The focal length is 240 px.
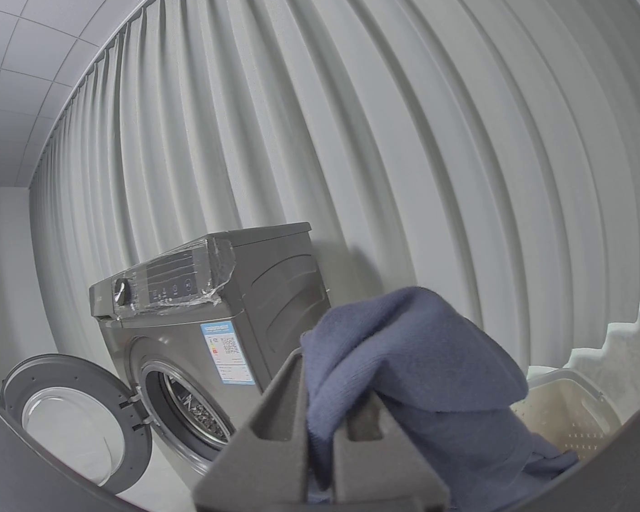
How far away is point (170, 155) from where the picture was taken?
96.8cm

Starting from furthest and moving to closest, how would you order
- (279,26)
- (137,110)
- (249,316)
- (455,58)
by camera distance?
(137,110) → (279,26) → (455,58) → (249,316)

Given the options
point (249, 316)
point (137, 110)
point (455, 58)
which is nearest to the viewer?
point (249, 316)

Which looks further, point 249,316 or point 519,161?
point 519,161

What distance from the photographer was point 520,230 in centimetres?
66.7

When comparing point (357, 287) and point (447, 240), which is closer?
point (447, 240)

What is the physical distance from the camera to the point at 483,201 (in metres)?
0.660

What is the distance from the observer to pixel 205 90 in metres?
0.916

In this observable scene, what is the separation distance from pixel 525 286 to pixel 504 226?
0.809 ft

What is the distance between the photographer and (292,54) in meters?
0.760

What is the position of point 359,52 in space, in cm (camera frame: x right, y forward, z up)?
(15.4, 67.7, 75.3)

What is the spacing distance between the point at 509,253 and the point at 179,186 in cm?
137.3

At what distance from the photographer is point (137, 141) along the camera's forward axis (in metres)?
1.069

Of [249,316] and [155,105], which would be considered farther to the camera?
[155,105]

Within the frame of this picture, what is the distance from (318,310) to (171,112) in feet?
4.019

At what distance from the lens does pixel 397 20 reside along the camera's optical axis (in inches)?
23.12

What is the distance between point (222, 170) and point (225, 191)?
10.4 centimetres

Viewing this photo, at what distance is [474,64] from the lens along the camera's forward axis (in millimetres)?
564

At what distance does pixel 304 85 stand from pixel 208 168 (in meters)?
0.540

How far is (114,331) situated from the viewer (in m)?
0.494

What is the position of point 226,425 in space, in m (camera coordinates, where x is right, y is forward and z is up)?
(-0.182, 0.404, -0.345)

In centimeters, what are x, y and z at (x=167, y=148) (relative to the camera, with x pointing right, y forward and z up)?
(-76.4, 96.4, 51.8)

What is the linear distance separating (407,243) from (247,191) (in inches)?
24.73
